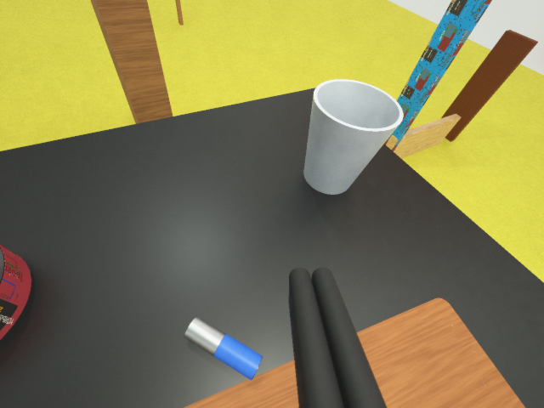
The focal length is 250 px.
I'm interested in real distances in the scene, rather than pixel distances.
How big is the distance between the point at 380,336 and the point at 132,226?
0.699 ft

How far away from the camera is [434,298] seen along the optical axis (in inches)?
8.11

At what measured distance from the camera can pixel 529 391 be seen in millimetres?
174

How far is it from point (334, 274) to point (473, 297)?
117 millimetres

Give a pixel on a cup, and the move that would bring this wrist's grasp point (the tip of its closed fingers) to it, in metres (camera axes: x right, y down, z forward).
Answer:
(343, 141), offset (0.040, -0.086, 0.090)

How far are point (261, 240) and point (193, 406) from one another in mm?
119

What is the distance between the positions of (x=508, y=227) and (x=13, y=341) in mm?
2080

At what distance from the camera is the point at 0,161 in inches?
9.37

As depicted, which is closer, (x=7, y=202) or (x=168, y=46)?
(x=7, y=202)

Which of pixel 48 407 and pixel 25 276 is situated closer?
pixel 48 407

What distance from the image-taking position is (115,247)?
7.90 inches

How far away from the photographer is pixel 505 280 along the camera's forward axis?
0.224m

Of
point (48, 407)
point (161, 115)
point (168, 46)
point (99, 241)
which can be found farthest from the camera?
point (168, 46)

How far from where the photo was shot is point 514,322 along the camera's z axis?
202 millimetres

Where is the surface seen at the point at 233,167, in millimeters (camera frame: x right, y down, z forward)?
(-41, -38, 268)

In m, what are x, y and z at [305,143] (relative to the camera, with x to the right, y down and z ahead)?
(0.041, -0.074, 0.307)

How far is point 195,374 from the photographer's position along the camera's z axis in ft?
0.518

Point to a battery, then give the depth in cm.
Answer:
[223,347], 15.5 cm

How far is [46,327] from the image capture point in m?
0.163
